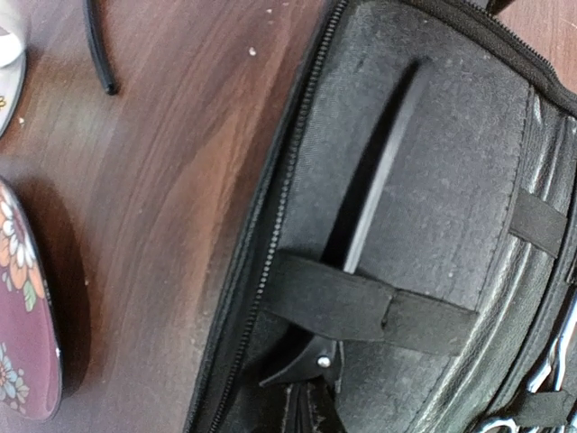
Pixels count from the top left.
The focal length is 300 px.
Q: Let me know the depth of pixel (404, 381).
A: About 9.8 centimetres.
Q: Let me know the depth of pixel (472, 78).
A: About 9.4 centimetres.
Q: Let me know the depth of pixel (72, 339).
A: About 12.6 centimetres.
